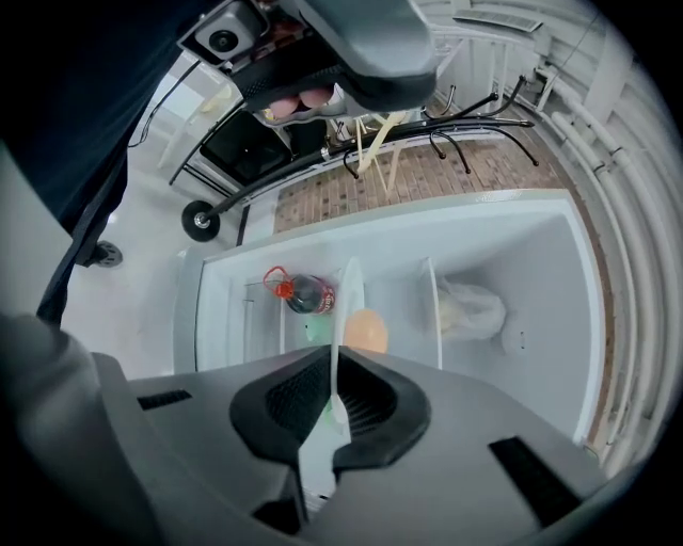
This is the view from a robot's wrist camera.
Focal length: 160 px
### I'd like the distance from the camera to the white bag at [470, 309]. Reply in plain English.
The distance between the lens and the white bag at [470, 309] is 33.5 centimeters.

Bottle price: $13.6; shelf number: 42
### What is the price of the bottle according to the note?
The bottle's price is $13.6.

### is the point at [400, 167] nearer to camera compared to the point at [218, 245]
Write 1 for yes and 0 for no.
1

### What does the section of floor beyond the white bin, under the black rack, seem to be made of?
Brick or brick-like tiles

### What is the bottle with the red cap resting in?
It is resting in a white bin with dividers.

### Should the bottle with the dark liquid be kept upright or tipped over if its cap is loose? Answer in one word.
Upright

